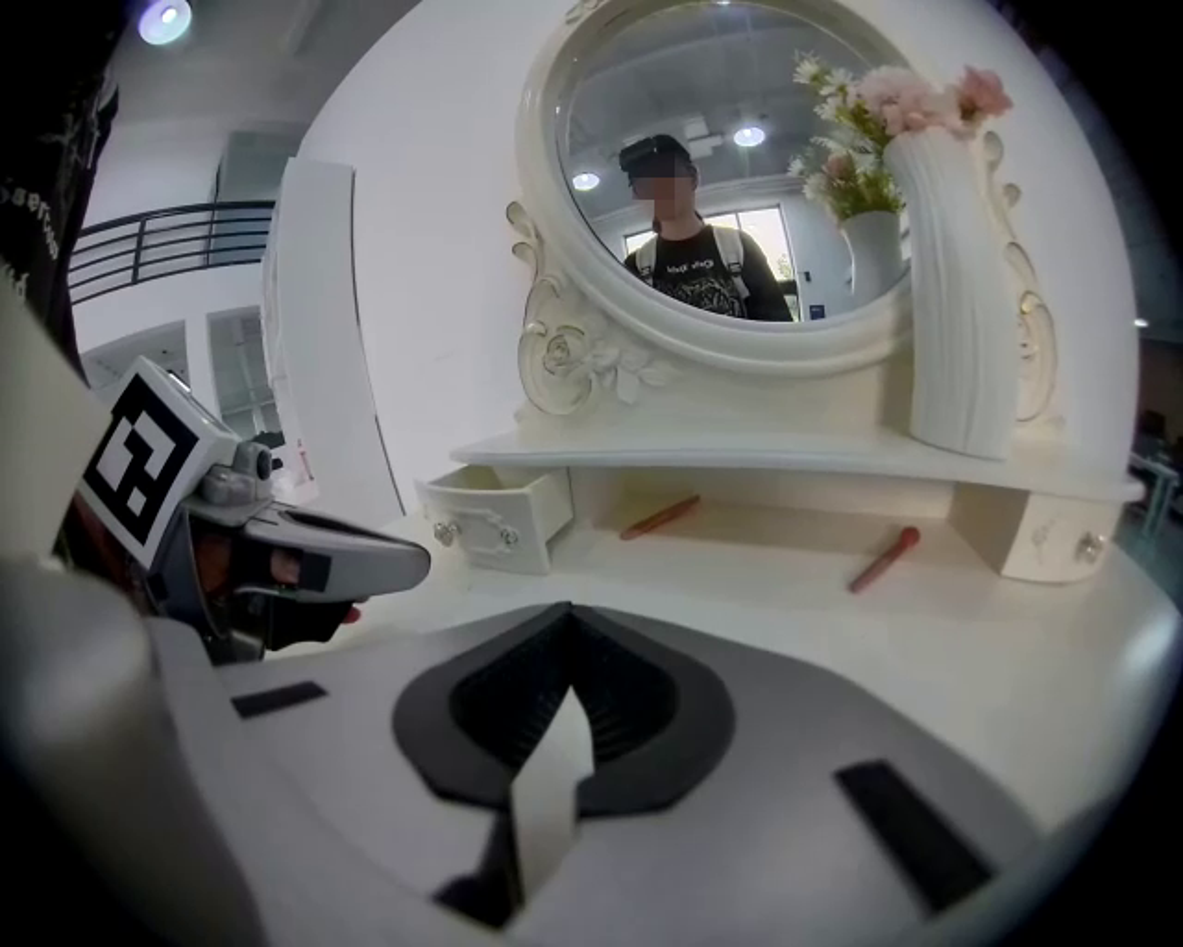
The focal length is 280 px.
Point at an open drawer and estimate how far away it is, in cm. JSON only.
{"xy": [496, 520], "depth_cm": 21.2}
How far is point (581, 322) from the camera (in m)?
0.306
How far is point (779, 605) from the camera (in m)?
0.150
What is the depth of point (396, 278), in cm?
50.8
